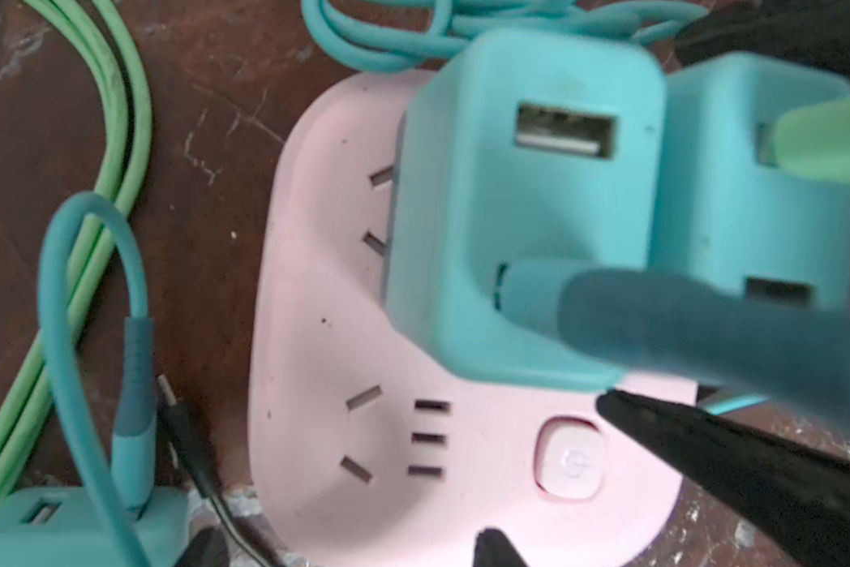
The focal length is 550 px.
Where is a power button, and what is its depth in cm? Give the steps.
Location: (569, 447)
Opposite edges: (566, 499), (573, 419)
Size in the image = √((573 - 566)² + (499 - 419)²) = 80 px
Physical size ≈ 1.6 cm
Distance from the camera = focal length × physical size / size in the image = 550 × 1.6 / 80 = 11.0 cm
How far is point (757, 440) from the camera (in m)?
0.080
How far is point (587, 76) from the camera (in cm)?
6.4
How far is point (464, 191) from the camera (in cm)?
6.3
